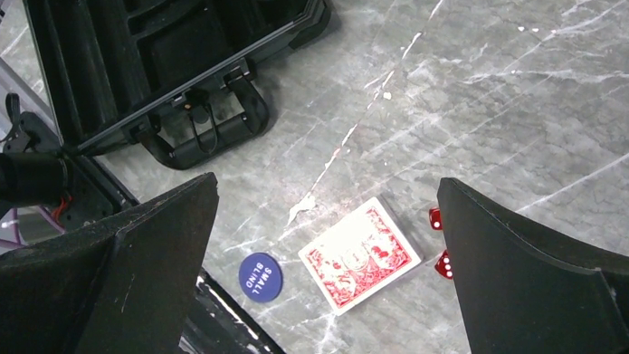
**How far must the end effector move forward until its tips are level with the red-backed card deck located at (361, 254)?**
5.6 cm in the pointing direction.

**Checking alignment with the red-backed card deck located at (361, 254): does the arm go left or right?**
Right for the red-backed card deck located at (361, 254).

